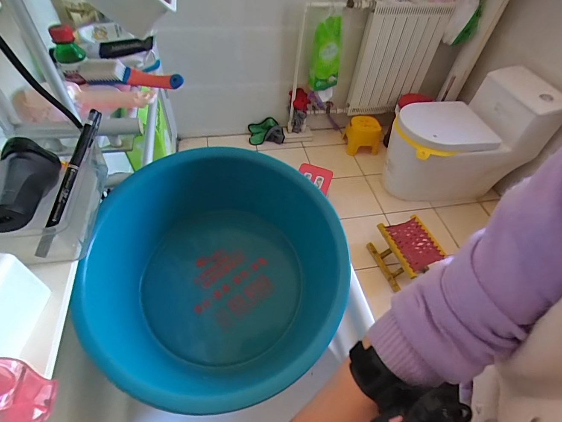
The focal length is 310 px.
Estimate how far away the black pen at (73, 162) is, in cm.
32.4
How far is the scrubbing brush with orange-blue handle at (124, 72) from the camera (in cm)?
46.5
